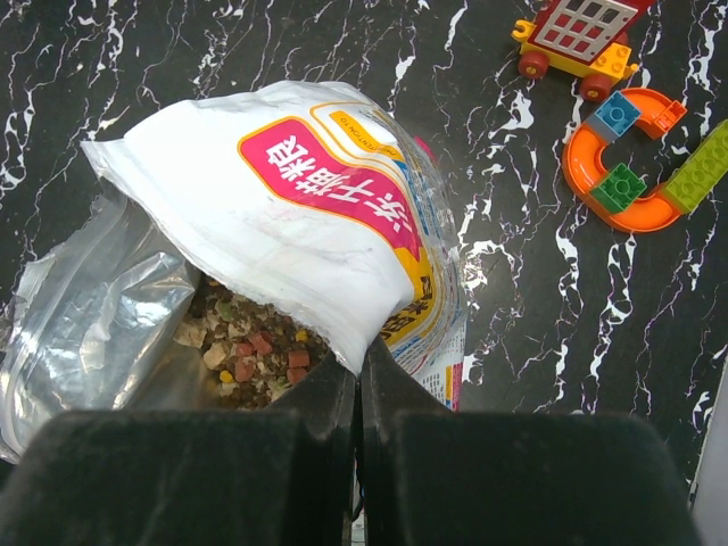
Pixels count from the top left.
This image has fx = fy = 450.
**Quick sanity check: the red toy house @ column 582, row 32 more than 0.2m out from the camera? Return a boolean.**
True

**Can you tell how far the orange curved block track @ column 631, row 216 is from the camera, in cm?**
Somewhere near 42.2cm.

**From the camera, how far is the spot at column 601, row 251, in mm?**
Somewhere near 432mm.

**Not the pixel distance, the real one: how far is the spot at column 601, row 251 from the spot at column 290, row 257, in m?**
0.395m

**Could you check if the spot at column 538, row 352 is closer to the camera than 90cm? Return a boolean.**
True

